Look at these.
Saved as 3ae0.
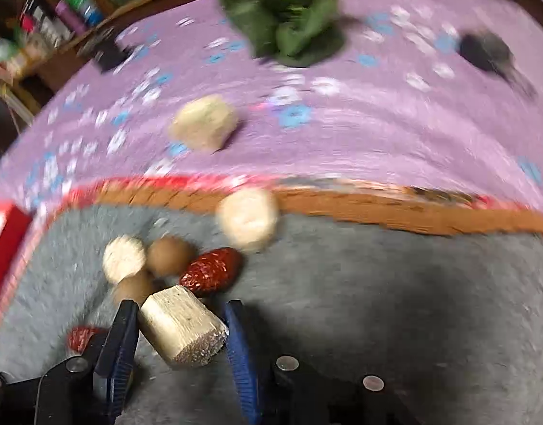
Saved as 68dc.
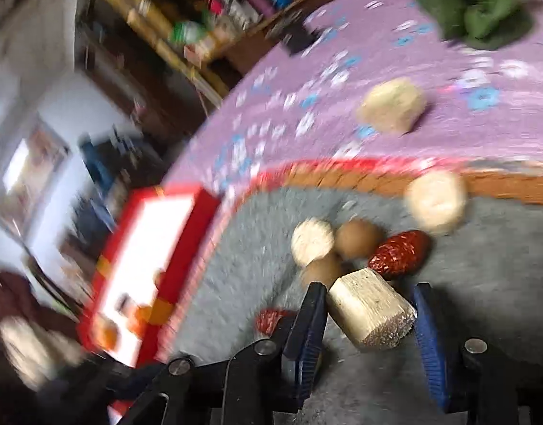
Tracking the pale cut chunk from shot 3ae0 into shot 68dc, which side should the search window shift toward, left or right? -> right
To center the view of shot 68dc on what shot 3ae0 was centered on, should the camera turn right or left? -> right
